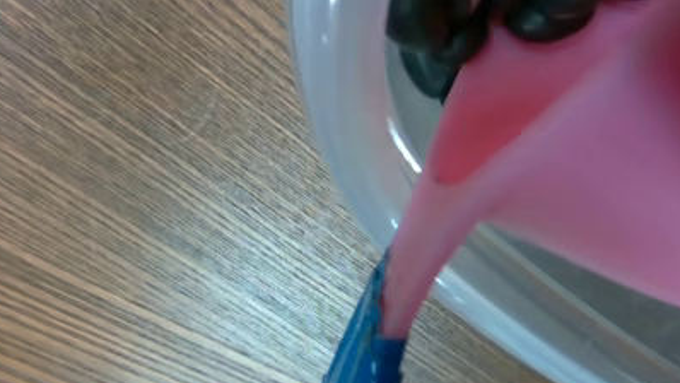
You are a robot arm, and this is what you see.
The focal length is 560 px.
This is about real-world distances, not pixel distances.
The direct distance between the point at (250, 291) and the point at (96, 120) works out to 7 cm.
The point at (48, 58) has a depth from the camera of 12 cm.
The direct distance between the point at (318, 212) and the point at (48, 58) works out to 8 cm.
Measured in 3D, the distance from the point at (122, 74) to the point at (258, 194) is 5 cm.
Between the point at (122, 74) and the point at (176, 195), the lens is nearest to the point at (122, 74).
